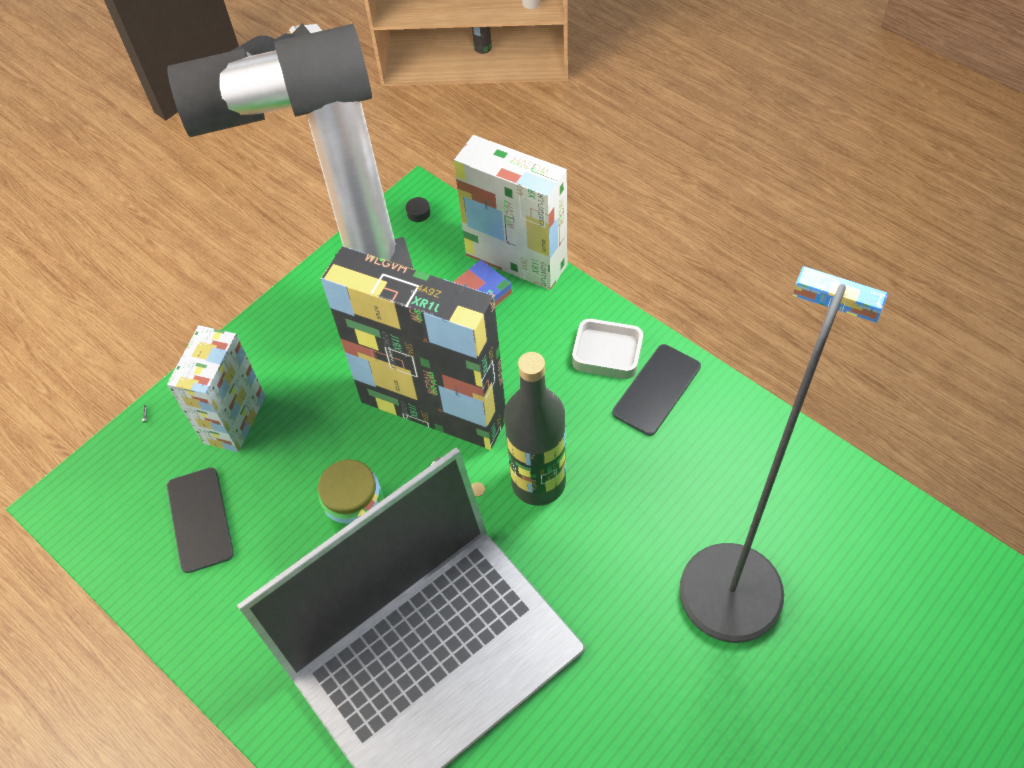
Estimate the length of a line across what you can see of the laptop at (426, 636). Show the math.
Physical size ≈ 31.0 cm
Edge pixels: (347, 526), (492, 728)
Apparent size = √((492 − 347)² + (728 − 526)²) = 249 px
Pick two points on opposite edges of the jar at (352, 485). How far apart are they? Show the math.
Physical size ≈ 7.8 cm
Edge pixels: (322, 507), (371, 472)
Apparent size = √((371 − 322)² + (507 − 472)²) = 60 px
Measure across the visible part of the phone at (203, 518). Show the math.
Physical size ≈ 7.2 cm
Edge pixels: (173, 525), (225, 514)
Apparent size = √((225 − 173)² + (525 − 514)²) = 53 px
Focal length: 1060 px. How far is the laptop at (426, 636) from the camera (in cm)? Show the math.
Distance = focal length × physical size ÷ apparent size = 1060 × 31.0 ÷ 249 = 132.0 cm
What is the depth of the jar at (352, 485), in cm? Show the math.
Distance = focal length × physical size ÷ apparent size = 1060 × 7.8 ÷ 60 = 137.8 cm
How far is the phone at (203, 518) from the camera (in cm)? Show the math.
Distance = focal length × physical size ÷ apparent size = 1060 × 7.2 ÷ 53 = 144.0 cm
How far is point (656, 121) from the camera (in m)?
2.975
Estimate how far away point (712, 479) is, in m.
1.467
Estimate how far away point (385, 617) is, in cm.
137.2
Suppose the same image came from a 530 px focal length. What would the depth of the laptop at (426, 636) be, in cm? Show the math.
Distance = focal length × physical size ÷ apparent size = 530 × 31.0 ÷ 249 = 66.0 cm
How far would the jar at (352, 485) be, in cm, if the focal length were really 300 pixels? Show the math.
Distance = focal length × physical size ÷ apparent size = 300 × 7.8 ÷ 60 = 39.0 cm
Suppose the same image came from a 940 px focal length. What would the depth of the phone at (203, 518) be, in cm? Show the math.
Distance = focal length × physical size ÷ apparent size = 940 × 7.2 ÷ 53 = 127.7 cm
